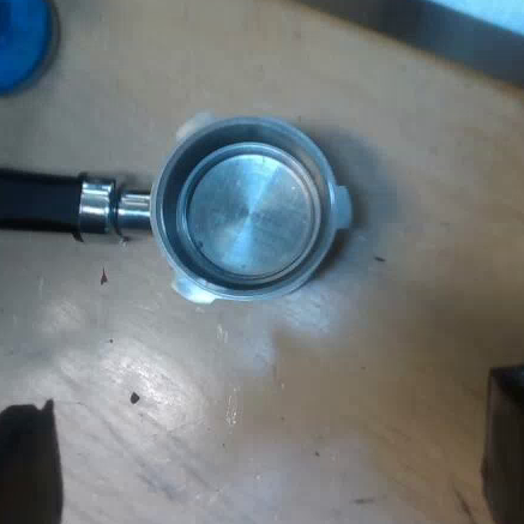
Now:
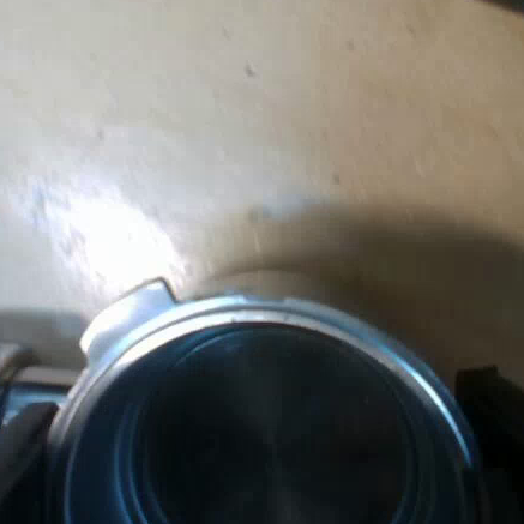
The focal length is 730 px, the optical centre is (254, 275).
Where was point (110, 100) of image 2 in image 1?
[183, 67]
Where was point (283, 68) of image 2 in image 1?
[267, 55]
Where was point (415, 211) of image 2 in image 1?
[326, 123]
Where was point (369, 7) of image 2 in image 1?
[308, 30]
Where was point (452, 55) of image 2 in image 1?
[344, 52]
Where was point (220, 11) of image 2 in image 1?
[240, 28]
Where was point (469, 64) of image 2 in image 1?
[351, 56]
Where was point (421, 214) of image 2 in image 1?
[328, 125]
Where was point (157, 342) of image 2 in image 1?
[208, 132]
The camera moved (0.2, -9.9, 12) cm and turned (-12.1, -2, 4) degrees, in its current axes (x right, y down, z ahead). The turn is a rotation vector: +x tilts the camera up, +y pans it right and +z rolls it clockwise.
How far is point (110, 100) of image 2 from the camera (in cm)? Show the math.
Match in image 1: (183, 67)
Lens distortion: small
With the camera's turn undone = (183, 67) rotated by (12.1, 2, -4) degrees = (182, -107)
Disparity in y = -107 - 100 = -207 px
Pixels from centre = -107 - 275 = -382 px
Depth = (focal length * move down - pixels from centre * move ahead) / disparity = (730 * (-9.9) - (-382) * 12) / (-207) = (-7227 - (-4584)) / (-207) = -2643 / (-207) = 12.8 cm
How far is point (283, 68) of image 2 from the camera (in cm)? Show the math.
Match in image 1: (267, 55)
Lens distortion: small
With the camera's turn undone = (267, 55) rotated by (12.1, 2, -4) degrees = (272, -129)
Disparity in y = -129 - 68 = -197 px
Pixels from centre = -129 - 275 = -404 px
Depth = (focal length * move down - pixels from centre * move ahead) / disparity = (730 * (-9.9) - (-404) * 12) / (-197) = (-7227 - (-4848)) / (-197) = -2379 / (-197) = 12.1 cm
